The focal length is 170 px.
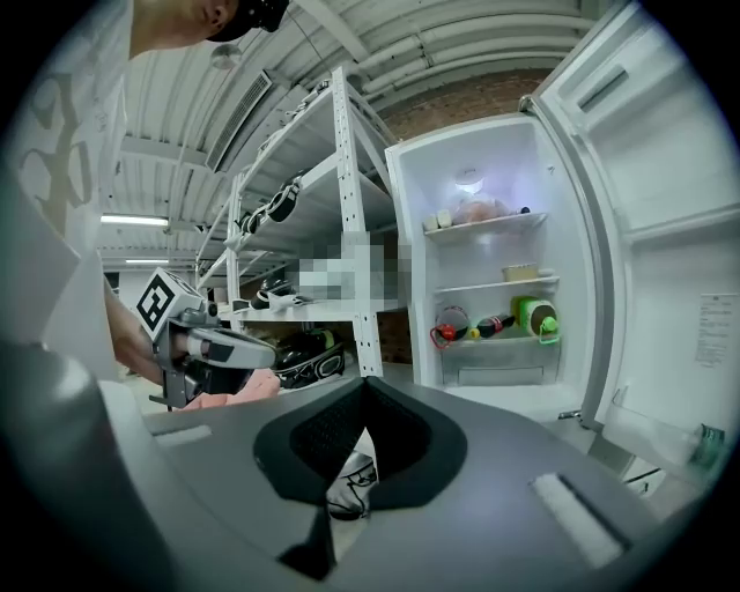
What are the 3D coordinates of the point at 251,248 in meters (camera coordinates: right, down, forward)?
(-0.751, -0.299, 0.964)

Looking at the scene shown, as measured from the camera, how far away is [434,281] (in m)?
0.613

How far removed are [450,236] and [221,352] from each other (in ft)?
2.383

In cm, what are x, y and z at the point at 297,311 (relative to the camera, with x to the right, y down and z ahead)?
(-22.9, 5.3, 53.1)

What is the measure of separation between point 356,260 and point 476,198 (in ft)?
1.427

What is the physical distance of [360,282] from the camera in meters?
0.394

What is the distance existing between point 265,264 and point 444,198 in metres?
1.460

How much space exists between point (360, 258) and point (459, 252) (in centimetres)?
57.9

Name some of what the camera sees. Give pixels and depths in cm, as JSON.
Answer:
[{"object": "container", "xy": [522, 274], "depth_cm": 42.2}]

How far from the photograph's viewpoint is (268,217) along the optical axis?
654 millimetres

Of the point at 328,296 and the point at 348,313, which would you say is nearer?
the point at 348,313

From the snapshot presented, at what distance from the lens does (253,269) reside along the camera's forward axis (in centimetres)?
148.8

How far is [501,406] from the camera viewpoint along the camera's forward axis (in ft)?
1.165

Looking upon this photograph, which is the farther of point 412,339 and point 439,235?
point 439,235

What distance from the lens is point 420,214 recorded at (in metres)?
0.545

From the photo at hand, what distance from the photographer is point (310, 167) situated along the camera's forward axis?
34.89 inches

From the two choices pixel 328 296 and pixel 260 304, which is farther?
pixel 260 304

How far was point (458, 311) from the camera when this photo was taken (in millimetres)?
537
